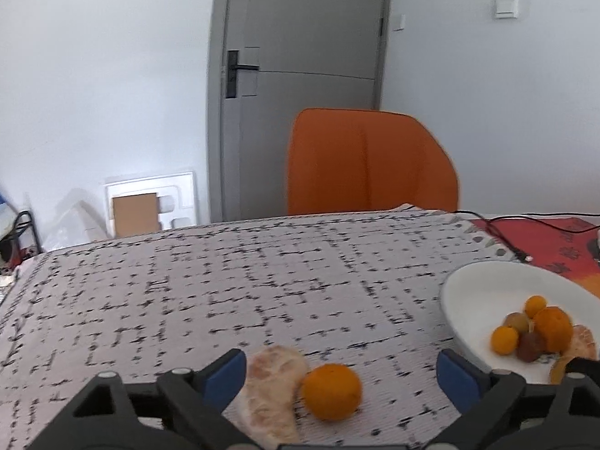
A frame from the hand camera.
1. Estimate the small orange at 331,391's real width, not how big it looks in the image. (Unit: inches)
about 1.5 inches
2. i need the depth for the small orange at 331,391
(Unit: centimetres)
about 19.7 centimetres
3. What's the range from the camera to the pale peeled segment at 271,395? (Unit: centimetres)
about 20.4 centimetres
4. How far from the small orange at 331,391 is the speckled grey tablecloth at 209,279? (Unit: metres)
about 0.200 metres
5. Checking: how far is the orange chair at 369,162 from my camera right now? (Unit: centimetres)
about 81.3 centimetres
